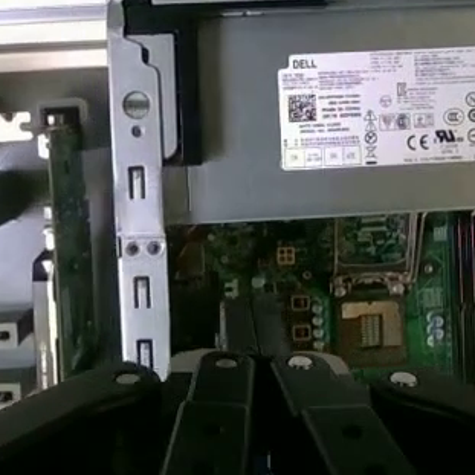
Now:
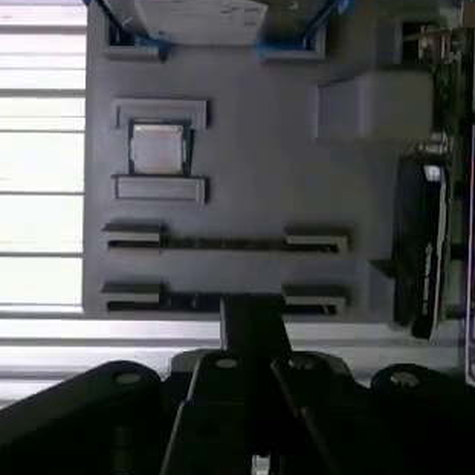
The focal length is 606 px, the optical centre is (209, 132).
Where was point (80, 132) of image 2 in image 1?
out of view
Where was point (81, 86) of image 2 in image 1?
out of view
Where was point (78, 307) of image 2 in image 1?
out of view
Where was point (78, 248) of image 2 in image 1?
out of view
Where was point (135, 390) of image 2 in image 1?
on the gripper
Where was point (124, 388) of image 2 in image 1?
on the gripper
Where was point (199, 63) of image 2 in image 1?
out of view
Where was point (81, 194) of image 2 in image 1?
out of view
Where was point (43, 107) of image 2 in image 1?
out of view
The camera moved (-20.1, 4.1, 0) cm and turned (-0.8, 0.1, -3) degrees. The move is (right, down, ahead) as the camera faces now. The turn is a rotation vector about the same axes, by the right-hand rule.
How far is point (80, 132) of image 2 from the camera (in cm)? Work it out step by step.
In image 1: out of view, so can't triangulate
Estimated depth: about 37.5 cm
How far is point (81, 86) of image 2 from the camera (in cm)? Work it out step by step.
In image 1: out of view, so can't triangulate
Estimated depth: about 37.5 cm
